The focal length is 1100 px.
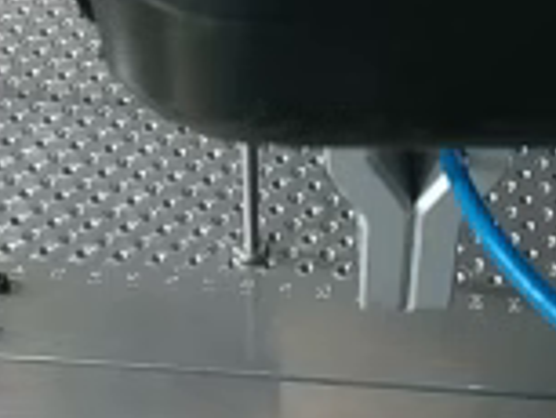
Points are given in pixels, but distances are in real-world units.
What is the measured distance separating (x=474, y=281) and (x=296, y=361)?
4.23 inches

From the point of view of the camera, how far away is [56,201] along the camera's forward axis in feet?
2.029

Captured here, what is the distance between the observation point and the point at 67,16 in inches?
28.71

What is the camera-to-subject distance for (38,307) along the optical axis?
56.9 cm

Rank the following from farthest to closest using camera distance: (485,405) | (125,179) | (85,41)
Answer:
(85,41), (125,179), (485,405)

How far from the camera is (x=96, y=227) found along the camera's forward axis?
605 millimetres

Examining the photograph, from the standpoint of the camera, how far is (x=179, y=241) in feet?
1.963

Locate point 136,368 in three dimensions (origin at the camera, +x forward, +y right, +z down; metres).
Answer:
(0.543, -0.069, 0.078)

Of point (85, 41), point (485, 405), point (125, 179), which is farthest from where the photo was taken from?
point (85, 41)

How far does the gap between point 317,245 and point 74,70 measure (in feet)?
0.676

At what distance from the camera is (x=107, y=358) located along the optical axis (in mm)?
546

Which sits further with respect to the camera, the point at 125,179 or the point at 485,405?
the point at 125,179

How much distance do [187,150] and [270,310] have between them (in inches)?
5.00

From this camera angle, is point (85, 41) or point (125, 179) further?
point (85, 41)

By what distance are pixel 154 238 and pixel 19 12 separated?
0.222m

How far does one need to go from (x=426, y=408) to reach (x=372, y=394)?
2.7 cm

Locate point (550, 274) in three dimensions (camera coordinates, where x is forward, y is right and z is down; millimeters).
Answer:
(583, 145, 35)

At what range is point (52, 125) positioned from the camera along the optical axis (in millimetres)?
660

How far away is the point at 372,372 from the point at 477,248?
3.98 inches

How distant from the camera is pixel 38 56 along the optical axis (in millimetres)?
702

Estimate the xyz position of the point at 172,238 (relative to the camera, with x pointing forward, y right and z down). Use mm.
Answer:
(599, -57, 16)

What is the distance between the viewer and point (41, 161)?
0.639m
